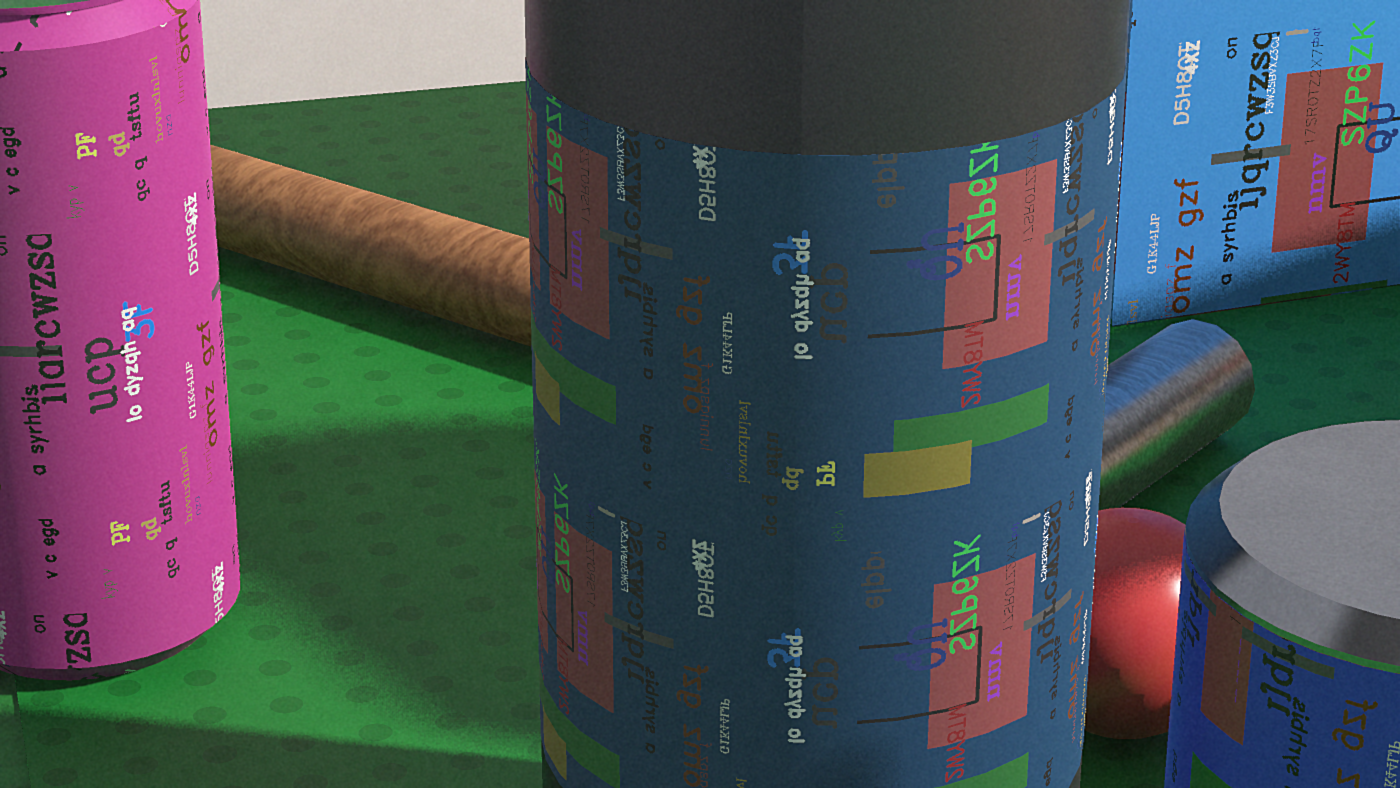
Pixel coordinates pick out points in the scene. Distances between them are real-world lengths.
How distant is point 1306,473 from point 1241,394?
0.283 m

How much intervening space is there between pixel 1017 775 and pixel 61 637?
20.5 cm

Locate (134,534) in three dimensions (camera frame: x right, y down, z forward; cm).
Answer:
(-10.7, 2.7, 57.0)

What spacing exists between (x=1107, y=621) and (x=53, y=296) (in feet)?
0.652

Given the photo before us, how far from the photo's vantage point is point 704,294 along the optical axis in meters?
0.417

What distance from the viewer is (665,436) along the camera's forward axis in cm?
42.9

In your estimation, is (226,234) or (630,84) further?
(226,234)

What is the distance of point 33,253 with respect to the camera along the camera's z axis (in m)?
0.541

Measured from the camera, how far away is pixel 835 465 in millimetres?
424

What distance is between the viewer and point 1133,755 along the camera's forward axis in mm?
560

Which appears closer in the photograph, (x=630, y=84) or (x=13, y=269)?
(x=630, y=84)

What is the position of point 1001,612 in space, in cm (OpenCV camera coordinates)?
(4.4, 3.2, 44.3)

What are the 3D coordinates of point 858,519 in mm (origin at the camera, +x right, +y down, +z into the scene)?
(22, 18, 427)

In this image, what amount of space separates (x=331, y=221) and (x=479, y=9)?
1.220 ft

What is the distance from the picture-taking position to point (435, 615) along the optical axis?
23.95 inches

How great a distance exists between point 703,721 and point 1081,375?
0.247 feet

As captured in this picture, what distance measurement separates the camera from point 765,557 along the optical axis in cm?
43.1

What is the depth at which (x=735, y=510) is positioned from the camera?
1.407 feet

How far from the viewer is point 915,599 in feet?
1.426

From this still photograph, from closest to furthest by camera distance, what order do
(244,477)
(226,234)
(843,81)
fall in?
(843,81) < (244,477) < (226,234)

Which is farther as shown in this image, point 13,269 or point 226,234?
point 226,234

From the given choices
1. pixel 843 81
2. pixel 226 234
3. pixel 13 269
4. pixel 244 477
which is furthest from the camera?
pixel 226 234
